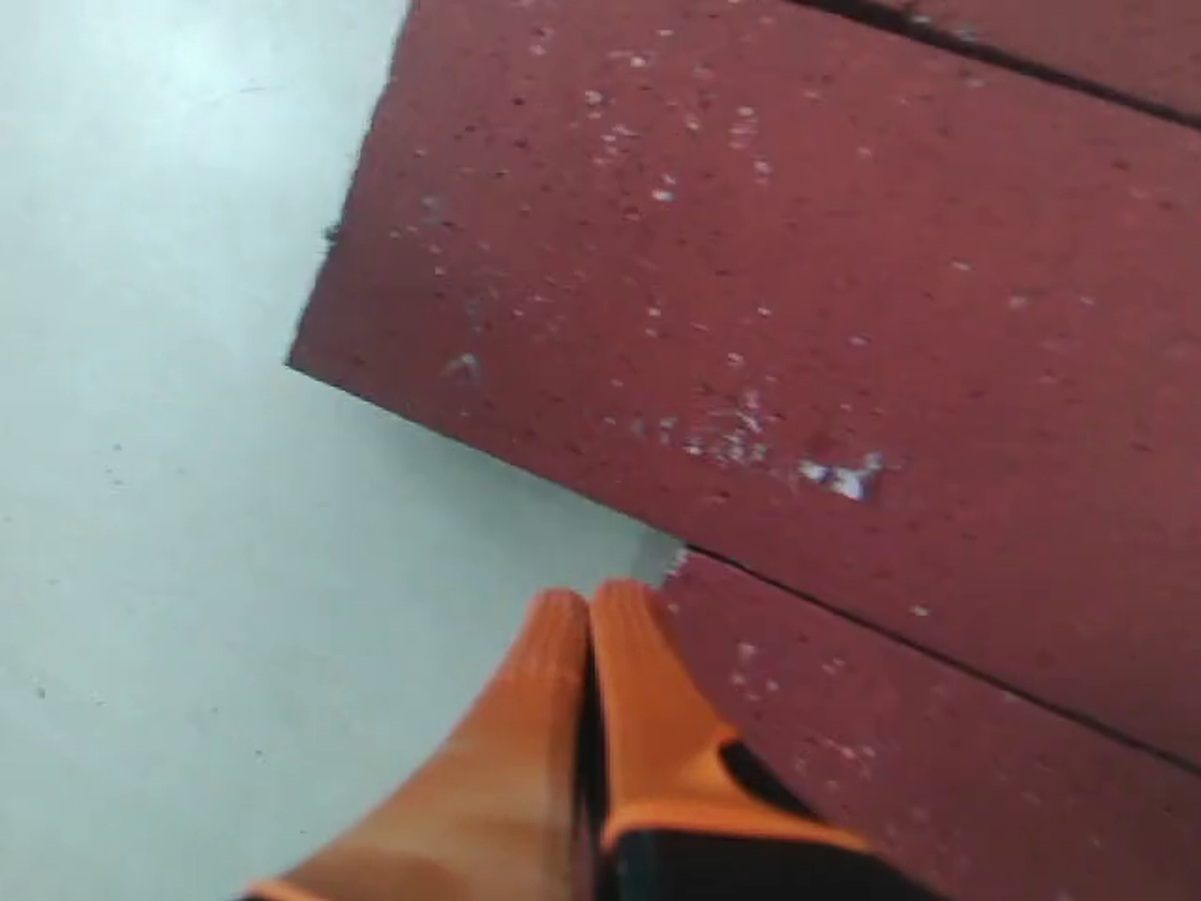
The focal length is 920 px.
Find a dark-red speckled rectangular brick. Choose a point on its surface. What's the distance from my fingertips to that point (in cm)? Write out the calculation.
Where the fingertips would meet: at (593, 656), depth ≈ 12.0 cm
Dark-red speckled rectangular brick: at (695, 258), depth ≈ 20.9 cm
Forward = object depth - fingertip depth = 20.9 - 12.0 = 8.9 cm
Right of the fingertips ≈ 2.3 cm
Down from the fingertips ≈ -6.6 cm
Straight-line distance = √(forward² + right² + down²) = √(8.9² + 2.3² + (-6.6)²) = 11.3 cm
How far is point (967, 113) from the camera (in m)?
0.193
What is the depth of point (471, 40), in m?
0.218
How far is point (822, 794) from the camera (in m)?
0.212
